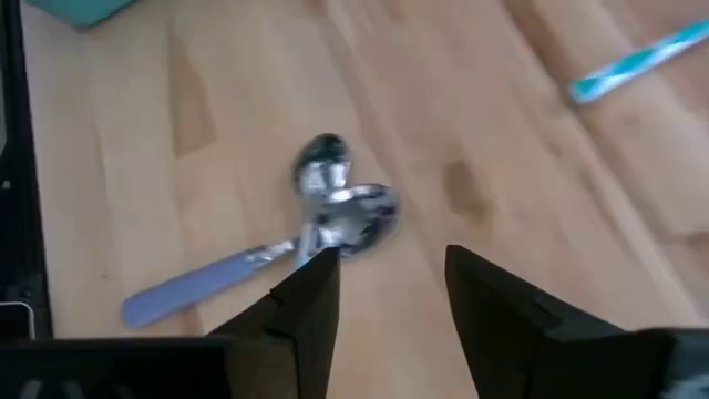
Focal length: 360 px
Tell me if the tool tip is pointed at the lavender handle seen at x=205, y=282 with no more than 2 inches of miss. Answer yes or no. no
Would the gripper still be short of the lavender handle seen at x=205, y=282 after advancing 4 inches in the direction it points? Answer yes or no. no
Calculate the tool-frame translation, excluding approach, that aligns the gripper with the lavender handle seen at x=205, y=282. 3.7 inches to the left / 2.1 inches down
